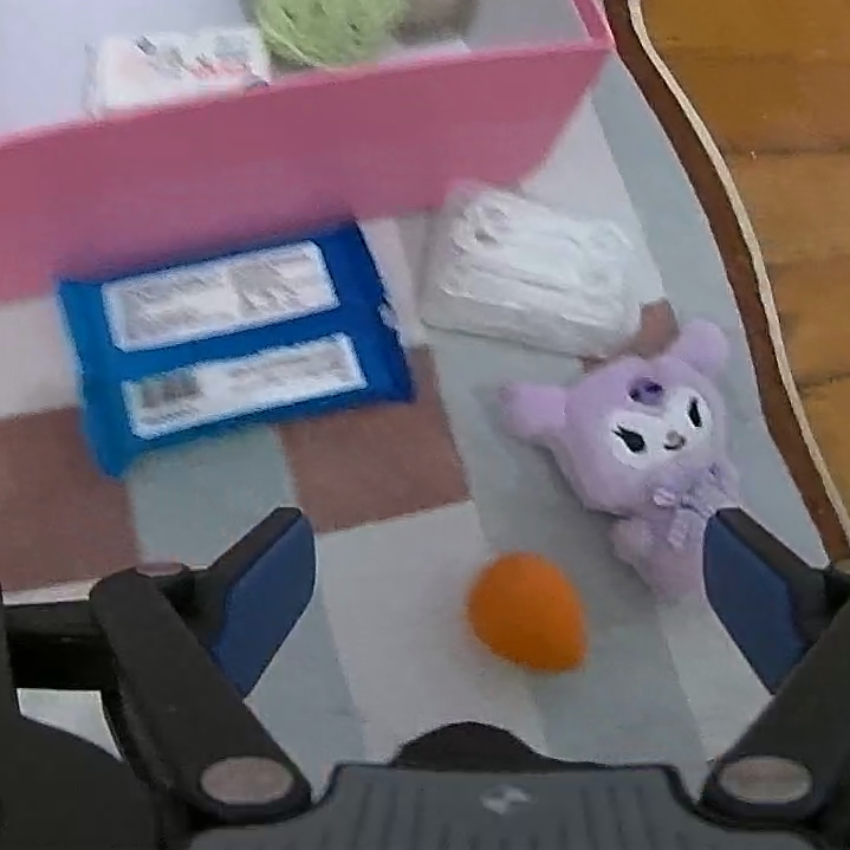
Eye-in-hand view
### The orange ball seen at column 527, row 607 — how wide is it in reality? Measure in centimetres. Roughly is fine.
4 centimetres

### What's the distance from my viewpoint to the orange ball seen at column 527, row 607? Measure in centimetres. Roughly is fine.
31 centimetres

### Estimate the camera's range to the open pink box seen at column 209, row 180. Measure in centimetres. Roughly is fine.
30 centimetres

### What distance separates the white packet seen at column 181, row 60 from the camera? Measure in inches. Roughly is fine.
14 inches

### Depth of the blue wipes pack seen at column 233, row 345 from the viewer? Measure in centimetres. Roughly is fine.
33 centimetres

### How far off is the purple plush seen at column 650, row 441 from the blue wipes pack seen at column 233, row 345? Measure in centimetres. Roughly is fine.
17 centimetres

